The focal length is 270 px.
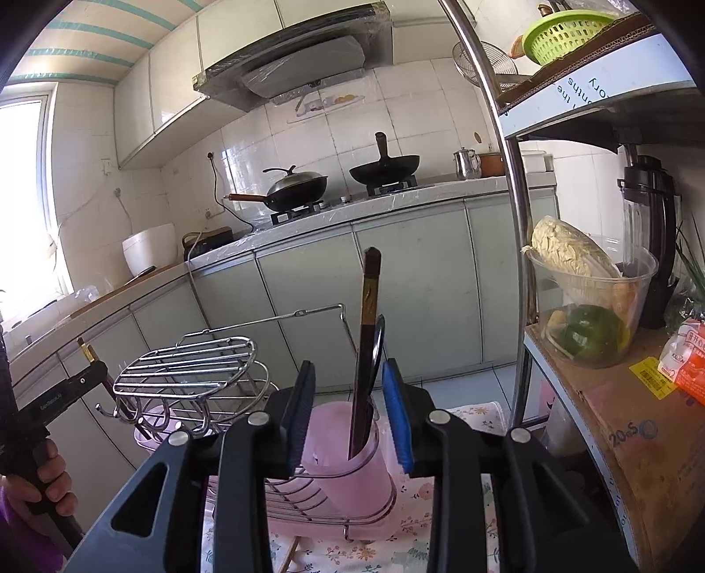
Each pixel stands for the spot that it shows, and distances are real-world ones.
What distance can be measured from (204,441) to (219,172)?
1.773m

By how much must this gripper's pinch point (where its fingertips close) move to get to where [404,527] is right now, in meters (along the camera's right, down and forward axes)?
(0.056, 0.206, 0.082)

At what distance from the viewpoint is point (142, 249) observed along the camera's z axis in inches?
40.02

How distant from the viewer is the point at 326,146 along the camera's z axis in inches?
51.14

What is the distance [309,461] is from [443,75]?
65.96 inches

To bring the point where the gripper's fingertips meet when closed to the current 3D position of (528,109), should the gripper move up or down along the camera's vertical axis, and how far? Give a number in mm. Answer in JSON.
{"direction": "up", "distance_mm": 287}

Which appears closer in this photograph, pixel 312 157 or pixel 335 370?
pixel 335 370

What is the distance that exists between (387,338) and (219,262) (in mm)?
751

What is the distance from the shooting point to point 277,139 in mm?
1312

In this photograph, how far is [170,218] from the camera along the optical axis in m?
1.562

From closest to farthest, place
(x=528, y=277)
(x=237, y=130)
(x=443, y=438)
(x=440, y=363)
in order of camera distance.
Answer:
(x=443, y=438)
(x=528, y=277)
(x=440, y=363)
(x=237, y=130)

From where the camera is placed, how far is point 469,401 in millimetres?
938

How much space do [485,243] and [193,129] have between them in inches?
64.06

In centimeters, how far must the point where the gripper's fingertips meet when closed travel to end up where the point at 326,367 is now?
105.0

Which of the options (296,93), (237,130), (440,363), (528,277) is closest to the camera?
(528,277)

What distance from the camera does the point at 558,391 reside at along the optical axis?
0.316 metres

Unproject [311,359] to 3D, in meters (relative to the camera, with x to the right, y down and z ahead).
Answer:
(-0.171, 0.255, 1.137)

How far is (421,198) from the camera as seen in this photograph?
2.682 ft

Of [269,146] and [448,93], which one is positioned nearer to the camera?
[448,93]

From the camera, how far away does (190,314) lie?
1055 millimetres

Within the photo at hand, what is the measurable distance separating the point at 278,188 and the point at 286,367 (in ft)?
2.616

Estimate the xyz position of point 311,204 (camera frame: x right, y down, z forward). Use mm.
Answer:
(-187, -448, 1213)

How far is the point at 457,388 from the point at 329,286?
666mm

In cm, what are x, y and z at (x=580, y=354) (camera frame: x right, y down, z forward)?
(34.3, 8.1, 29.3)

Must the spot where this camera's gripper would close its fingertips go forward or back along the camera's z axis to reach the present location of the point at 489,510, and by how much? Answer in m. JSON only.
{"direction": "forward", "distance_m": 0.056}

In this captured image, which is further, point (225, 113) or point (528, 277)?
point (225, 113)

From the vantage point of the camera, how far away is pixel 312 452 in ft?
0.546
